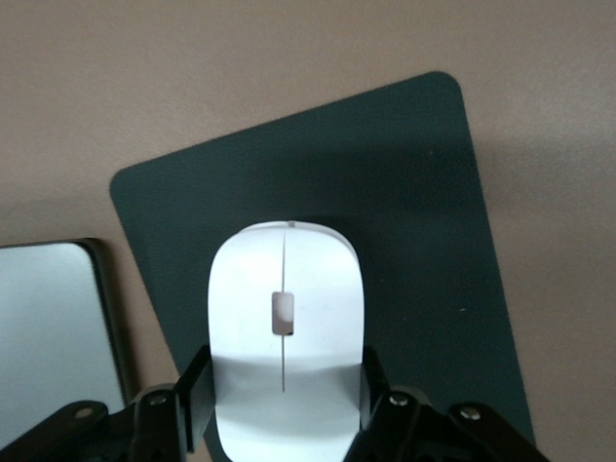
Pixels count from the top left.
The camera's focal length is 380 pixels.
Does the point at (x=544, y=404) sit beyond the 11 cm mark from the camera? (Y/N) Y
Please report the distance between the lens and the point at (x=511, y=297). Report lengths in cm. 17.6 cm
Looking at this photo, is the point at (x=176, y=449) or the point at (x=479, y=358) farther from where the picture was taken? The point at (x=479, y=358)
How far off is the point at (x=568, y=192) from whoever took this picture in cm? 16.7 cm
How far into the scene is the point at (x=184, y=12), counting from the camera in cm? 16.3 cm
what is distance of the point at (x=556, y=346) to the camera
Report lengths in cm. 17.9 cm
how far between the point at (x=176, y=449) and the point at (x=479, y=358)
Report lengths in cm. 14.9 cm
